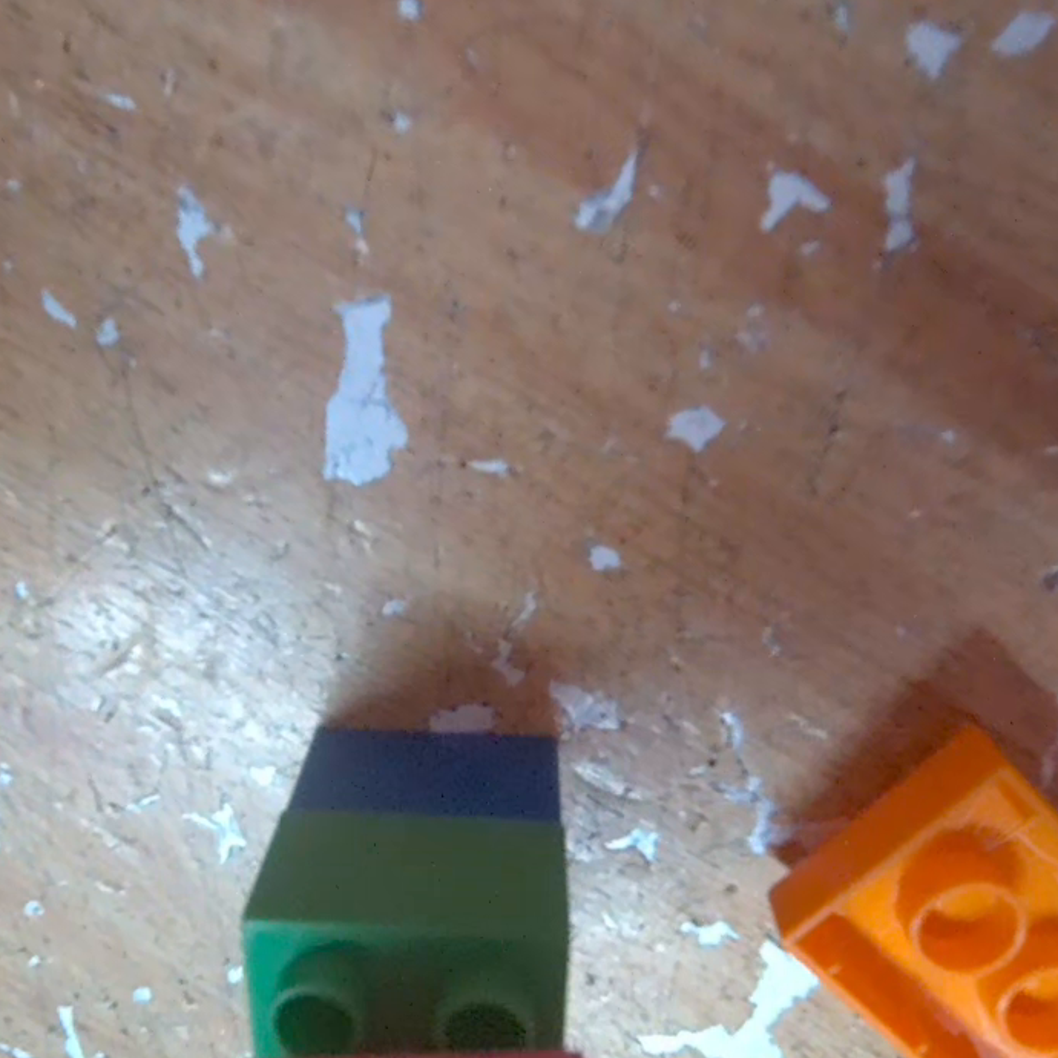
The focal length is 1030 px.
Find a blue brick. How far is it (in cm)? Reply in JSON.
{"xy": [376, 773], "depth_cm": 12.4}
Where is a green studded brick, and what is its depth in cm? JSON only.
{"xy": [407, 914], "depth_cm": 10.1}
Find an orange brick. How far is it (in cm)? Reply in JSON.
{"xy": [959, 908], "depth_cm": 12.2}
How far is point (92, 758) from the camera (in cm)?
14.1
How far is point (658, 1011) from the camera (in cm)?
14.8
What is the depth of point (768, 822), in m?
0.14
